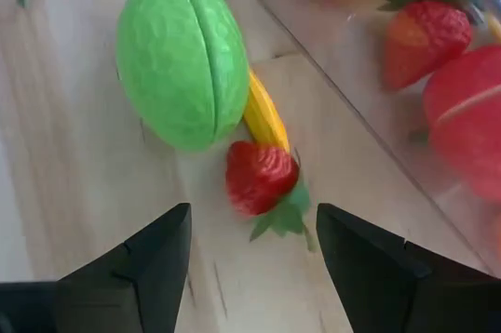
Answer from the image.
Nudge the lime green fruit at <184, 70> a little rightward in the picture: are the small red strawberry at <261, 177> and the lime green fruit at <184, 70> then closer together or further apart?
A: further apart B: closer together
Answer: B
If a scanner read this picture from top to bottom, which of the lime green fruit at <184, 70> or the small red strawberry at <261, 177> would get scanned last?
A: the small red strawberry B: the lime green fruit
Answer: A
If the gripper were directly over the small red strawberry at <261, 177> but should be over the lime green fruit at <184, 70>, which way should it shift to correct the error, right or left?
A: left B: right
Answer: A
